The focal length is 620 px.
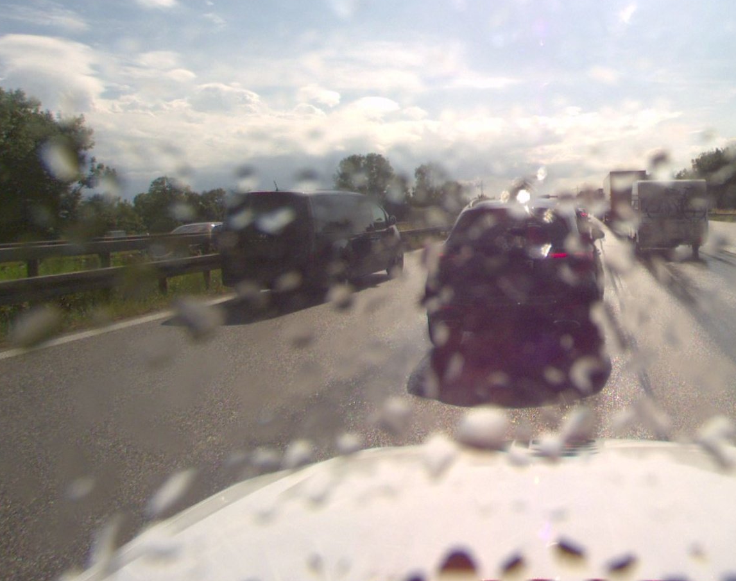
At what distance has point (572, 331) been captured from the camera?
5.66 metres

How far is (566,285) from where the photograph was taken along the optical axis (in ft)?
18.7

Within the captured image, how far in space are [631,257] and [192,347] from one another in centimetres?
1351

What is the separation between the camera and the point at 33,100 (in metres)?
38.3

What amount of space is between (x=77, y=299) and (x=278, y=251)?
313 cm

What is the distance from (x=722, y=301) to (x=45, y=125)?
124ft

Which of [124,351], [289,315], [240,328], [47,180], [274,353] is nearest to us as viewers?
[274,353]

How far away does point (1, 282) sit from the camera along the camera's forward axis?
1075 centimetres

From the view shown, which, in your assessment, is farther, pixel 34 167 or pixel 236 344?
pixel 34 167

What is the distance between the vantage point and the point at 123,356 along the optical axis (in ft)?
25.9

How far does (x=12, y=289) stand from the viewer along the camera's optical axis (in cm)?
984

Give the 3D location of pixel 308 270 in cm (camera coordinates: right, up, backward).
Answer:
(-85, 36, -1110)

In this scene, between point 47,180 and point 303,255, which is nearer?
point 303,255

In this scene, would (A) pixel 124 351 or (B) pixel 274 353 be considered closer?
(B) pixel 274 353

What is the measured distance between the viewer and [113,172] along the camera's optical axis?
4516cm

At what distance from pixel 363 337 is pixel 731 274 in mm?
9116

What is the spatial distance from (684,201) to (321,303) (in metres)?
15.2

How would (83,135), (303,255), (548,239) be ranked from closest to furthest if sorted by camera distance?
(548,239), (303,255), (83,135)

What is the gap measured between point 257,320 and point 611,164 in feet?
120

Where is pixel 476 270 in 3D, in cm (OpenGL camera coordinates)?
(107, 18, -597)

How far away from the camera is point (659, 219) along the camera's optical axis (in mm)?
17015

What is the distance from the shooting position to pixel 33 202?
134ft

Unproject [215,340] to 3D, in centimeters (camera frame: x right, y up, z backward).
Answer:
(-166, -54, -836)
